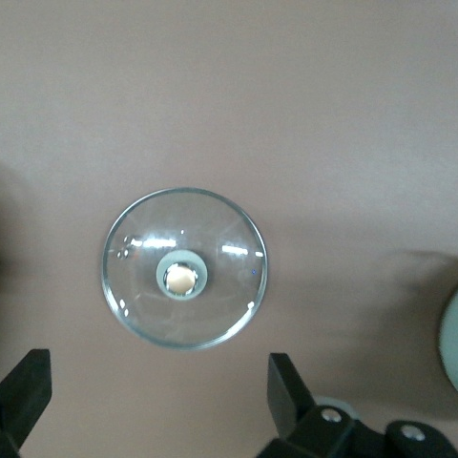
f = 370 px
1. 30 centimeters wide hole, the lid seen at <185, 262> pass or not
Yes.
